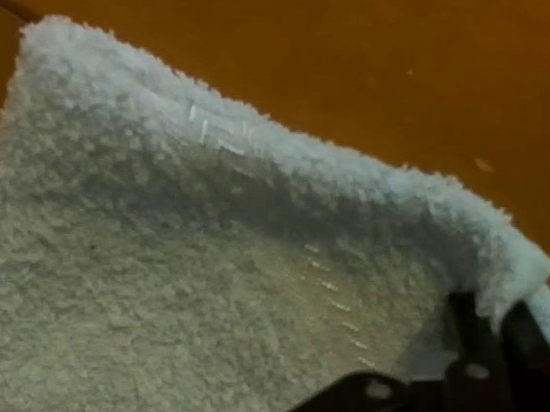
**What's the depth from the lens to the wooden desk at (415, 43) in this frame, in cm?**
About 17.5 centimeters from the camera.

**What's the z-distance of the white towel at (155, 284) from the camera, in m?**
Roughly 0.182 meters from the viewpoint.

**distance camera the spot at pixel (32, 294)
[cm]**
Looks like 18.6 centimeters.

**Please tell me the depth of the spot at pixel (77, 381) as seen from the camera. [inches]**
Its depth is about 7.5 inches.

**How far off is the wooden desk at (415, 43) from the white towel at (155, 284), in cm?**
Straight line: 8.9 centimeters.

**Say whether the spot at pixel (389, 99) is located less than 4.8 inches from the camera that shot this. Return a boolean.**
false

